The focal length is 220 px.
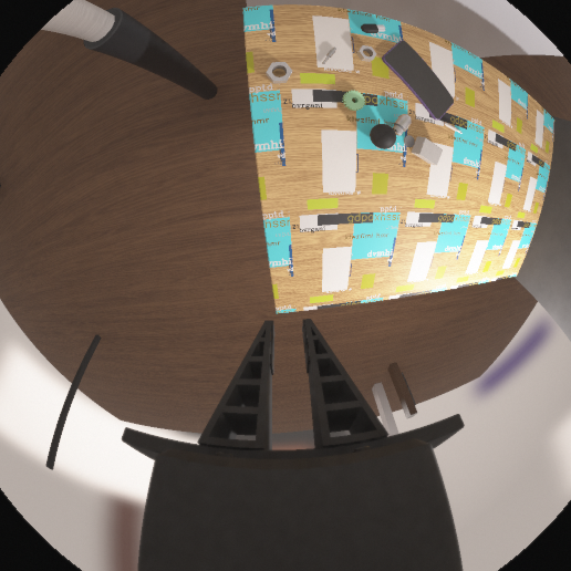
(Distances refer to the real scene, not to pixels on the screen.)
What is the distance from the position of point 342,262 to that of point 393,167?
211 mm

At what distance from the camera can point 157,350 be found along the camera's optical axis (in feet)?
6.018

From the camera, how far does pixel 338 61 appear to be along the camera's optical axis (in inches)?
8.02

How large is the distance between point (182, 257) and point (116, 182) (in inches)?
25.31

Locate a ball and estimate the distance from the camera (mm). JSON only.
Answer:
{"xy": [383, 136], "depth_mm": 251}

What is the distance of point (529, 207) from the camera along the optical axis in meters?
0.344

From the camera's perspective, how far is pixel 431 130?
26.6 cm

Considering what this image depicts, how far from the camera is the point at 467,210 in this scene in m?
0.364

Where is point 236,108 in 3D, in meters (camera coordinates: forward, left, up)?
(0.803, 0.241, 0.841)

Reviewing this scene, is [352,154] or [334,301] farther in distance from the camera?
[334,301]

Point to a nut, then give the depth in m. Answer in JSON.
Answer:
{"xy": [279, 66], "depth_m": 0.205}

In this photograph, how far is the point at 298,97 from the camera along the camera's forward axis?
245 millimetres

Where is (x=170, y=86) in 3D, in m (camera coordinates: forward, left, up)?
(0.670, 0.574, 0.975)

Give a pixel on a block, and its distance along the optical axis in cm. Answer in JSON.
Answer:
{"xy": [427, 151], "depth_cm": 27.1}

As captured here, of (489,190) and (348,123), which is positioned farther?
(489,190)

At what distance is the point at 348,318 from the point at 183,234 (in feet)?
4.427

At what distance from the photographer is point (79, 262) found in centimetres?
119.1

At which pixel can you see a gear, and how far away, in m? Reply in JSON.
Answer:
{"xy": [351, 103], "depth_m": 0.243}

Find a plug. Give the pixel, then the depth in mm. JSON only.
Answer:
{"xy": [402, 124], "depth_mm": 250}

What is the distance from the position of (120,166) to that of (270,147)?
1.175m

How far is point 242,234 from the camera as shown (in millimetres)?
1222

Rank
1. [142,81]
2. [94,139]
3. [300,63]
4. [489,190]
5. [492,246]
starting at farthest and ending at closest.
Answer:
[94,139], [142,81], [492,246], [489,190], [300,63]
